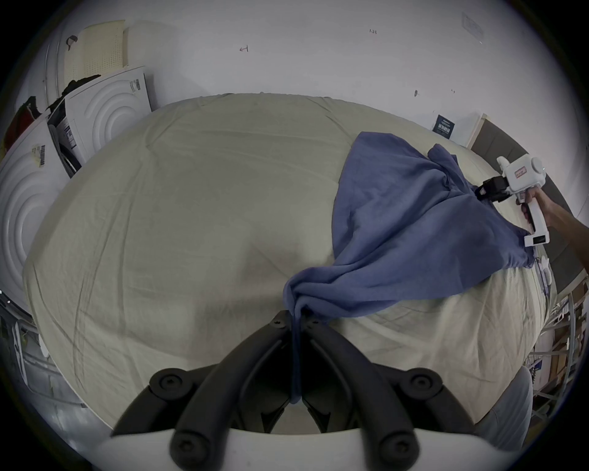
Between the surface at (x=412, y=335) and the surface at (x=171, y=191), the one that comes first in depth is the surface at (x=412, y=335).
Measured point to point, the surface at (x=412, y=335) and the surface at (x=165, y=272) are 21.9 cm apart.
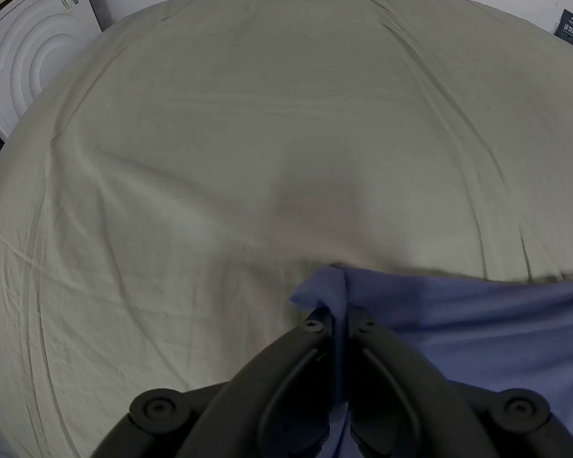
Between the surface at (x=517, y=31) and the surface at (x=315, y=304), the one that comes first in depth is the surface at (x=315, y=304).
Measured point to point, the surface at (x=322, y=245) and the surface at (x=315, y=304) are 3.1 cm apart.
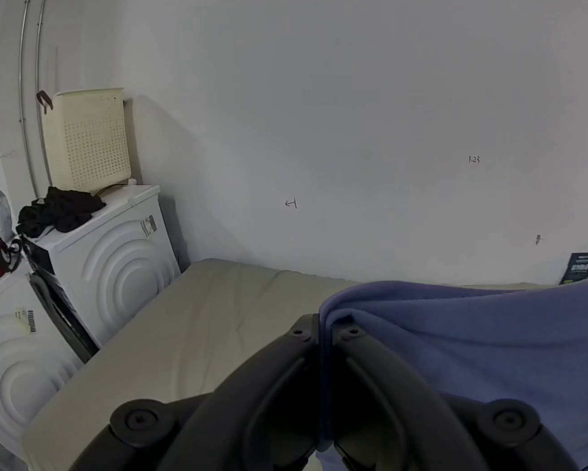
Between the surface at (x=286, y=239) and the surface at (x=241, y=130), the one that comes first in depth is the surface at (x=241, y=130).
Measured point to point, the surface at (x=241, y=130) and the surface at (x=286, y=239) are 46.0 cm apart.
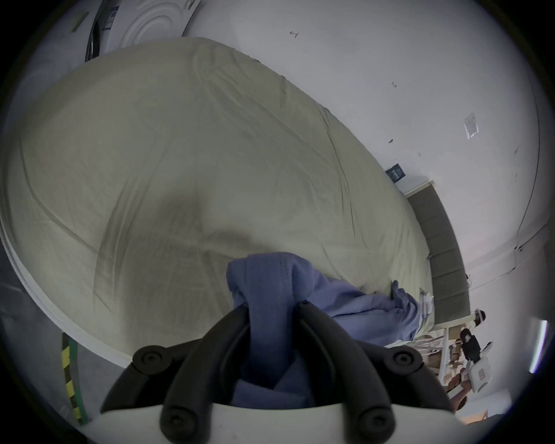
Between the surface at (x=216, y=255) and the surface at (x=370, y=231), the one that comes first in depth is the surface at (x=216, y=255).
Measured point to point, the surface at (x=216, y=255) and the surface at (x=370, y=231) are 40.3 cm apart.
